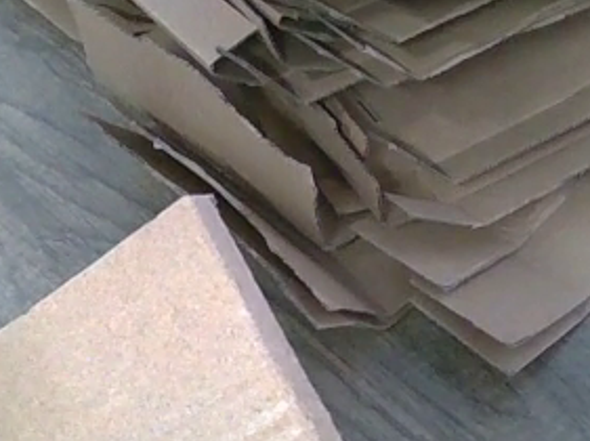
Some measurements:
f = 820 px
### 0.9 m: is pixel column 471, row 99 farther than that from the camera?
no

### Looking at this photo, is pixel column 225, row 173 farther from the camera than pixel column 51, row 66?
no

### Answer this for the image: pixel column 364, row 299 closer to the camera than pixel column 3, row 196?
yes

